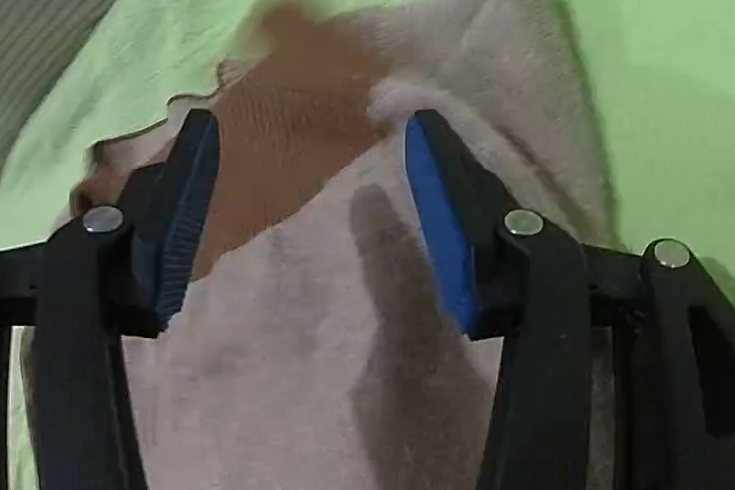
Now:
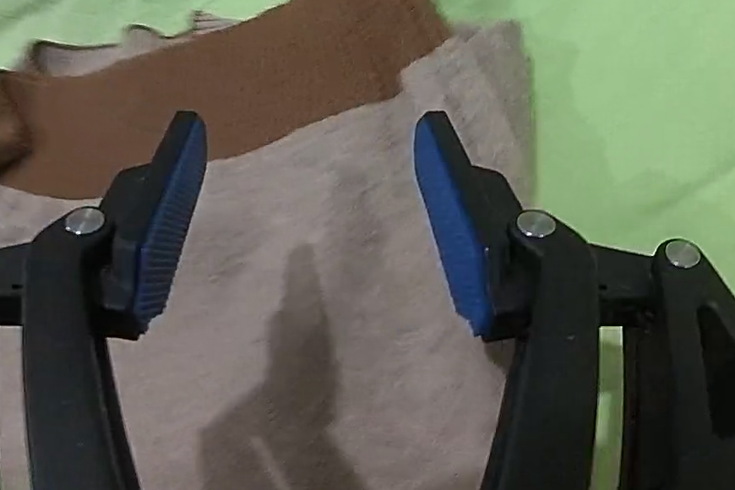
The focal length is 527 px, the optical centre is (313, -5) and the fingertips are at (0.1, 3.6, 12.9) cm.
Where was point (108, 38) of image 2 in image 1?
[158, 116]
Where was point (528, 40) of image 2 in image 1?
out of view
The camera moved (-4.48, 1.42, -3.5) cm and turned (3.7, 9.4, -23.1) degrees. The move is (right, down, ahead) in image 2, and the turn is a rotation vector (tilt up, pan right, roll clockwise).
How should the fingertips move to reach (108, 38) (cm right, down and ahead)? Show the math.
Same point in image 1: (158, 116)
Lens distortion: small
With the camera's turn undone = (158, 116) rotated by (-3.7, -9.4, 23.1) degrees = (11, 66)
Disparity in x = 11 - 108 = -97 px
Pixels from centre = 11 - 313 = -302 px
Depth = (focal length · move right - pixels from centre · move ahead) / disparity = (527 · (-4.48) - (-302) · (-3.5)) / (-97) = (-2360.96 - 1057) / (-97) = -3417.96 / (-97) = 35.2 cm
Right of the camera ≈ -14.5 cm
Down from the camera ≈ 3.0 cm
Offset = (right, down, depth) - fingertips = (-14.5, 3.0, 35.2) - (0.1, 3.6, 12.9) = (-14.6, -0.6, 22.3) cm
Would the fingertips close on that exact spot? no
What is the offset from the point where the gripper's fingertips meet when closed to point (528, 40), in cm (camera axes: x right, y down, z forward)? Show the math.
Same point in image 1: out of view, so can't triangulate
Depth ≈ 20.6 cm
Right of the camera ≈ 9.0 cm
Down from the camera ≈ 1.8 cm
Offset = (right, down, depth) - fingertips = (9.0, 1.8, 20.6) - (0.1, 3.6, 12.9) = (8.9, -1.8, 7.7) cm
Would the fingertips close on that exact spot? no
